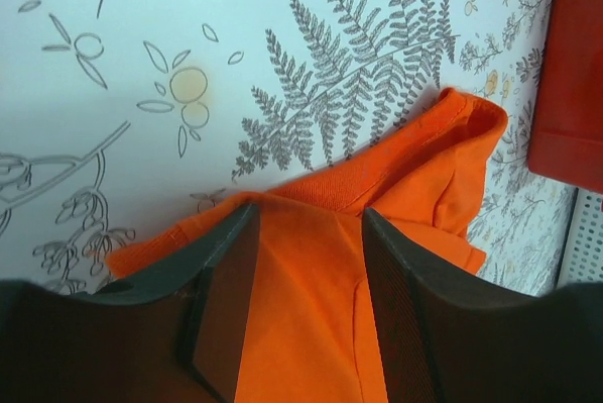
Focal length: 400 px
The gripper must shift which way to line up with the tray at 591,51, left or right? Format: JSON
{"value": "right"}
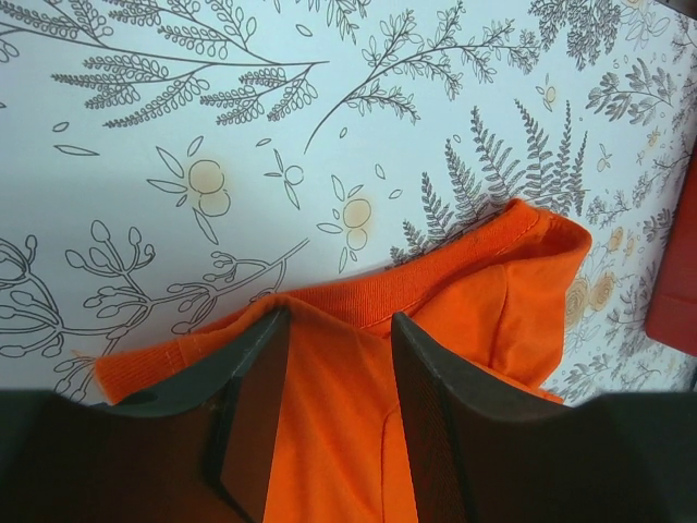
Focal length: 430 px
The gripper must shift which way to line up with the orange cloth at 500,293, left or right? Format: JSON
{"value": "right"}
